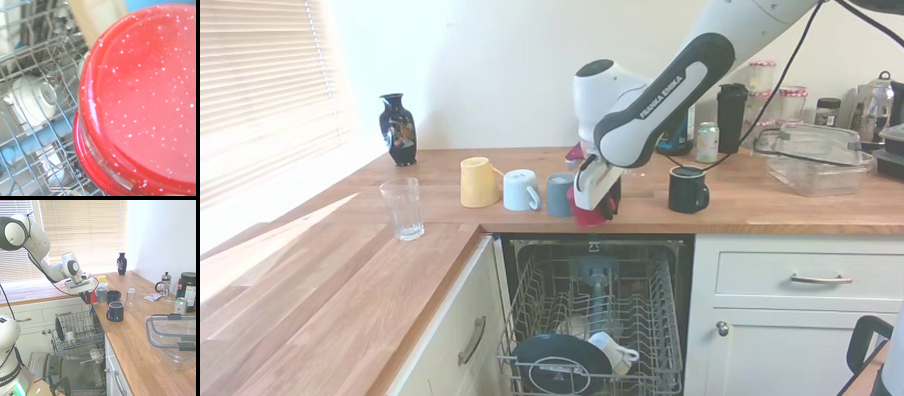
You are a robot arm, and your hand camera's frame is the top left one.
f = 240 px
Does the camera see the point at [39, 58] from a shorter distance than the point at [45, 143]?
Answer:
no
What margin of depth does the point at [24, 108] have over the point at [38, 134] (inches)? Tell me briefly.
Answer:
Estimated 8.0 inches.
Say the depth of the point at [0, 145]. [inches] Answer in a sentence.
Answer:
That's 16.7 inches.
Say the depth of the point at [47, 134]. [inches] Answer in a sentence.
Answer:
I'd estimate 17.6 inches.
Find out if the point at [63, 177] is farther than 64 inches from the camera
Answer:
no
How far apart are the point at [47, 134] and the point at [38, 134] in real space, point to point (inches)? Tell me briefly.
Answer:
Just about 0.7 inches.
